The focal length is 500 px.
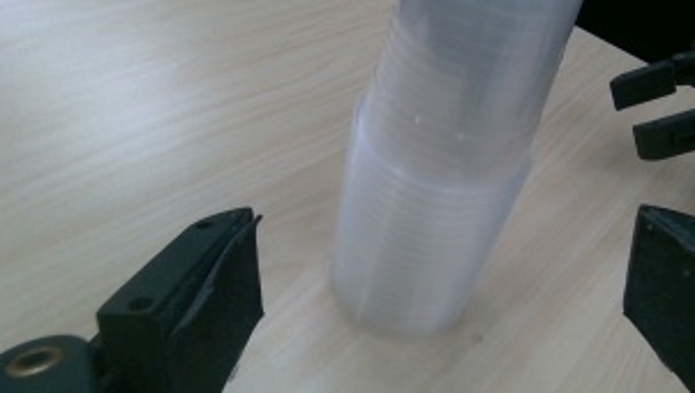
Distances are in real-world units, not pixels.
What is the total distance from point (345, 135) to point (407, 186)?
16.6 cm

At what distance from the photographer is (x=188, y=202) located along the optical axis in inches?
10.91

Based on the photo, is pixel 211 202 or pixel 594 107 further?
pixel 594 107

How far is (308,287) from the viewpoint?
248 mm

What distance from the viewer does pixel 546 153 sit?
0.352 metres

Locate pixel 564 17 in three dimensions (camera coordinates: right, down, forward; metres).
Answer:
(0.062, -0.051, 0.139)

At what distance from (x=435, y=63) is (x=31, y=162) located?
235mm

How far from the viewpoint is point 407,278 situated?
0.204 meters

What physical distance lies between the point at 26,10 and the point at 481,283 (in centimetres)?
37.9

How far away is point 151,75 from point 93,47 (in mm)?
51

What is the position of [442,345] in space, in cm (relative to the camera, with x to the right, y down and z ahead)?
(4.5, 7.1, 23.4)

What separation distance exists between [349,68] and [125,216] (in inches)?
8.12

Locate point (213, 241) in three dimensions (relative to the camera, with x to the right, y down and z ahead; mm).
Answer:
(-22, 7, 85)

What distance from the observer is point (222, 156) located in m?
0.307

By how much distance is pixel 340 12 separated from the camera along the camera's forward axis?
1.511 ft

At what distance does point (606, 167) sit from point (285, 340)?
0.866 feet

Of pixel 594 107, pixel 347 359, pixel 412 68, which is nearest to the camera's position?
pixel 412 68

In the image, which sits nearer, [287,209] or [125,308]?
[125,308]

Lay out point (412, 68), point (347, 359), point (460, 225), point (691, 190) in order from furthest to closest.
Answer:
point (691, 190), point (347, 359), point (460, 225), point (412, 68)

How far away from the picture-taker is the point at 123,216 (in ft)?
0.873

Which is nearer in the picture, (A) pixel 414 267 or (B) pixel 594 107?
(A) pixel 414 267

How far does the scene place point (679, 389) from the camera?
0.756 ft

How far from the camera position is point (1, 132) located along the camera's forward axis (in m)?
0.297
